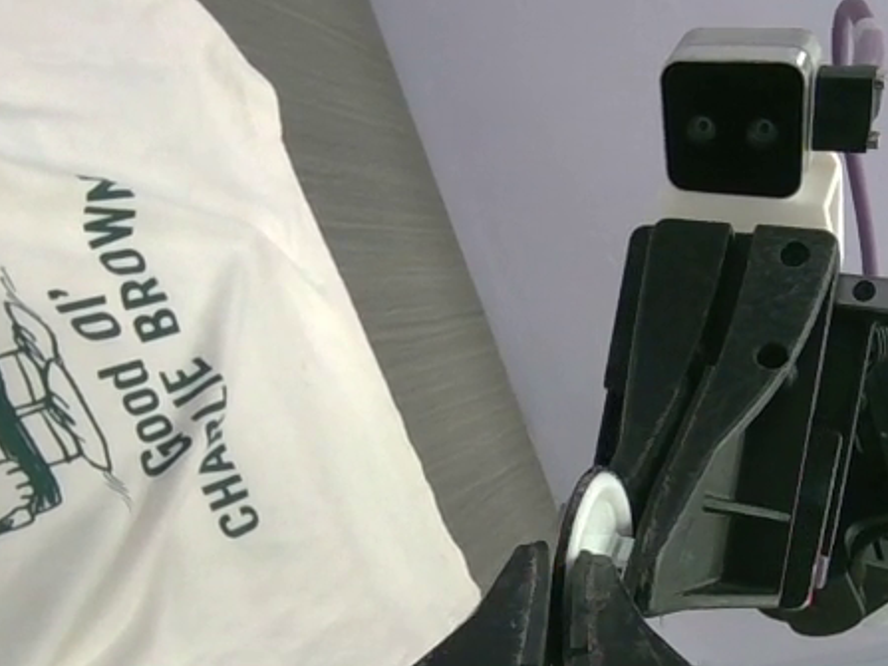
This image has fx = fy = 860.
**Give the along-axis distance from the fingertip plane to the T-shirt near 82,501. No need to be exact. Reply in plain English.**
Close to 141 millimetres.

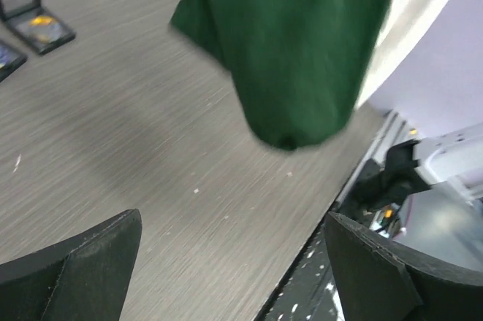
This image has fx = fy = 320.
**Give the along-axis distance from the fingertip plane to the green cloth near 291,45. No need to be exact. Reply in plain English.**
Close to 91 millimetres.

